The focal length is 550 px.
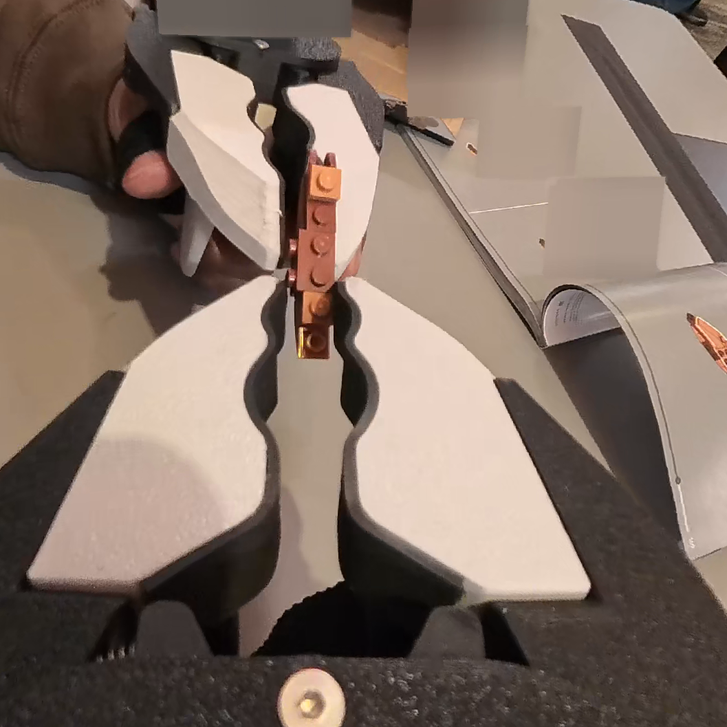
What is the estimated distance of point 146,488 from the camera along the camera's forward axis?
7.3cm

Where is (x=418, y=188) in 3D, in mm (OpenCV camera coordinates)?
(35, -121, 371)

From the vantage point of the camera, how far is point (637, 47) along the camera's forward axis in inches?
23.97

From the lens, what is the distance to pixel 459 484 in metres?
0.080

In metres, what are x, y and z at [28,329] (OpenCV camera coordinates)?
(-0.151, -0.016, 0.234)

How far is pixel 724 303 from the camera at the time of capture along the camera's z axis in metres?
0.316

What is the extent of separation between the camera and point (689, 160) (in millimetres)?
509

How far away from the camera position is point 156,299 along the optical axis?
263 mm

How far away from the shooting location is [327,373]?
0.276m

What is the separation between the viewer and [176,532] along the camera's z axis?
0.069 meters

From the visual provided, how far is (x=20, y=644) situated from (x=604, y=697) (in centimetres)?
5.9

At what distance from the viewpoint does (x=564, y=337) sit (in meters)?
0.336

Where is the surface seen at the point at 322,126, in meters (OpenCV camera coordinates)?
(-0.014, -0.079, 0.177)
